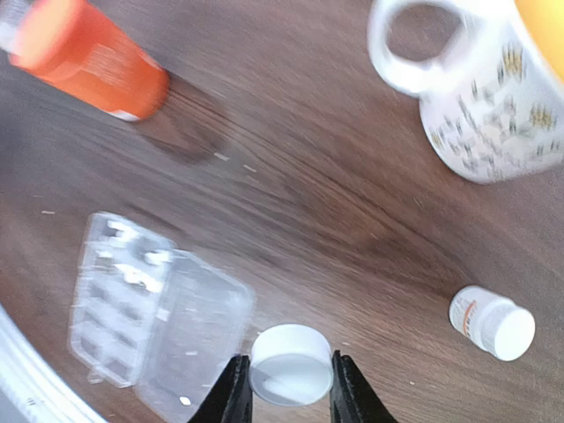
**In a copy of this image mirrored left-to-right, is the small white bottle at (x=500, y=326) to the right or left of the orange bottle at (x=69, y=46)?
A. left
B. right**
A

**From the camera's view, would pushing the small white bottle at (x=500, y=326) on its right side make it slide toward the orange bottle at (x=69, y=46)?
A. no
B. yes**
B

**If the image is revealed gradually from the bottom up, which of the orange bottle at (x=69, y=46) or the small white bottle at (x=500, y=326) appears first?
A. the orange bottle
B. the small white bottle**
B

